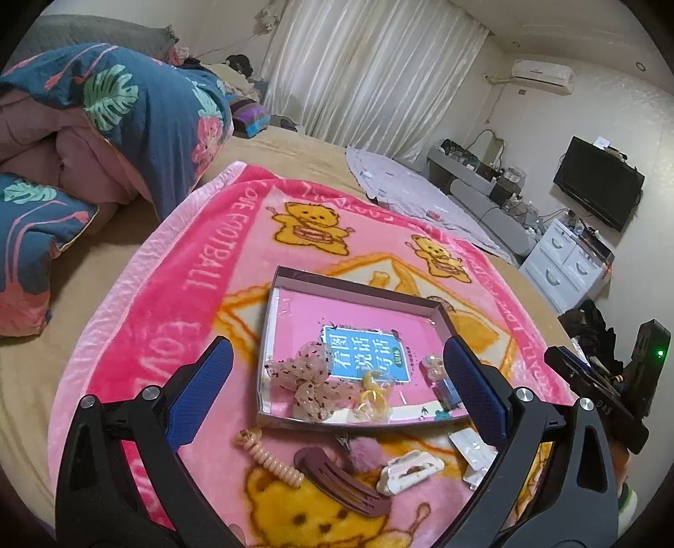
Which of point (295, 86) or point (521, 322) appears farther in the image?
point (295, 86)

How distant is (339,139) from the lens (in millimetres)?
2507

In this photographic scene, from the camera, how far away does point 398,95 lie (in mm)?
2248

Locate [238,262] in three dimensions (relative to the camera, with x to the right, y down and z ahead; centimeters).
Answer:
(-15.7, -1.0, 39.9)

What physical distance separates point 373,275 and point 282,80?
2.49 m

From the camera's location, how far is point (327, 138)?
8.142 ft

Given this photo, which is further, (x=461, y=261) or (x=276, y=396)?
(x=461, y=261)

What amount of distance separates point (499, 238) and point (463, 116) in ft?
5.81

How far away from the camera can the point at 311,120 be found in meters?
2.34

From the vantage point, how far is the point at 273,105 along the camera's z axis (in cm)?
219.0

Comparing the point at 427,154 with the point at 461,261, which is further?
the point at 427,154

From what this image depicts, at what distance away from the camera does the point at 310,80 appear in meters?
2.07

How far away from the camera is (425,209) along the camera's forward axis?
1.00 metres

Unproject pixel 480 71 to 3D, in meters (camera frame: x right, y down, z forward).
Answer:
(1.741, -2.385, 2.091)

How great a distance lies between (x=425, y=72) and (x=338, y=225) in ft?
8.67

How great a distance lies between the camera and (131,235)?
1.178ft

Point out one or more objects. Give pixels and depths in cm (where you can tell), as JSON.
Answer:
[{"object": "pink bear blanket", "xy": [201, 269], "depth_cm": 35.7}, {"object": "maroon clip", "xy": [337, 480], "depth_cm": 18.6}, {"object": "TV", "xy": [598, 194]}, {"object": "sheer bow", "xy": [309, 382], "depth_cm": 24.8}, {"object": "clear bag", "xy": [370, 398]}, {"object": "folded floral quilt", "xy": [126, 117]}]

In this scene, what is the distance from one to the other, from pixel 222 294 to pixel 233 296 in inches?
0.64
